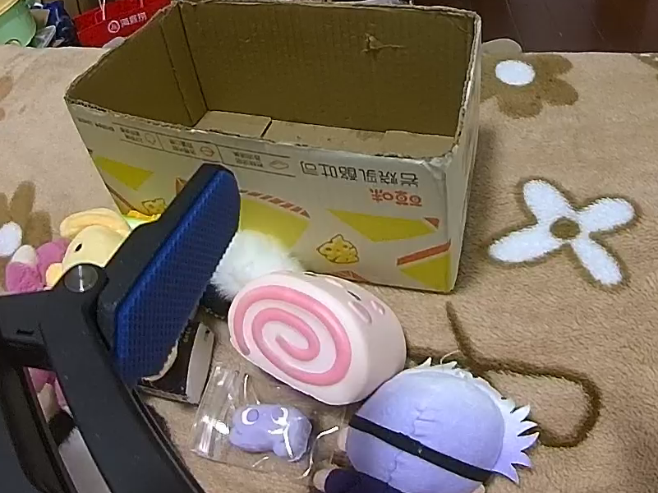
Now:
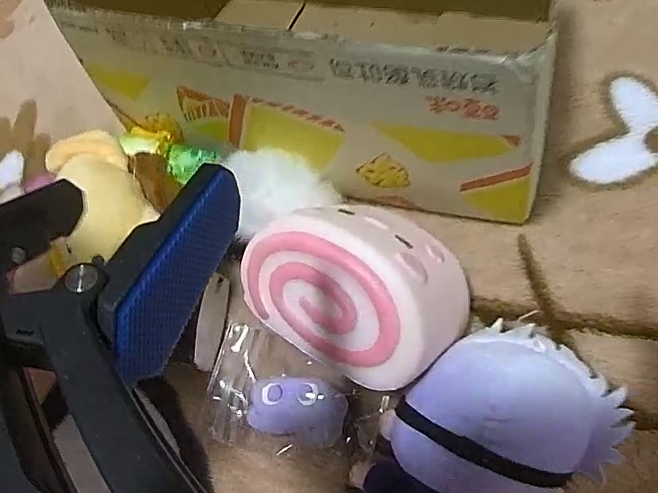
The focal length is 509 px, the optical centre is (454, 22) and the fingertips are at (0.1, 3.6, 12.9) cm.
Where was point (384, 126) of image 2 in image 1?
[338, 212]
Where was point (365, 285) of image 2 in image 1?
[326, 323]
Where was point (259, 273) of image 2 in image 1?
[243, 318]
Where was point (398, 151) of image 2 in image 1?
[349, 233]
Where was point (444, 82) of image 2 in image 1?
[381, 178]
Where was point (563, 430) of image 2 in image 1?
[482, 434]
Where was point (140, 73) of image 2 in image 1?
[144, 166]
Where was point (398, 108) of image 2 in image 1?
[348, 199]
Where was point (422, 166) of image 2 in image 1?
[368, 245]
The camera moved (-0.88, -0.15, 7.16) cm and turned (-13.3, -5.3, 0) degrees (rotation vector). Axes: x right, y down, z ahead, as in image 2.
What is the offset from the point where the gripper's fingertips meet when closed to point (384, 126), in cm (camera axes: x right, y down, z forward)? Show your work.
Match in image 1: (338, 212)
Lens distortion: too large to triangulate
Estimated depth ≈ 18.3 cm
Right of the camera = (x − centre x) × depth / focal length = (384 − 454) × 18.3 / 509 = -2.5 cm
Down from the camera = (y − centre y) × depth / focal length = (126 − 22) × 18.3 / 509 = 3.7 cm
From the fingertips = (right, down, depth) − fingertips = (-2.5, 3.7, 18.3) − (0.1, 3.6, 12.9) = (-2.6, 0.1, 5.4) cm
Between the fingers? no
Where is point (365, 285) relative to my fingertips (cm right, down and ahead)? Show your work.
Match in image 1: (326, 323)
Lens distortion: too large to triangulate
Estimated depth ≈ 14.6 cm
Right of the camera ≈ -2.9 cm
Down from the camera ≈ 8.5 cm
From the fingertips = (right, down, depth) − fingertips = (-2.9, 8.5, 14.6) − (0.1, 3.6, 12.9) = (-3.0, 4.9, 1.7) cm
Between the fingers? no
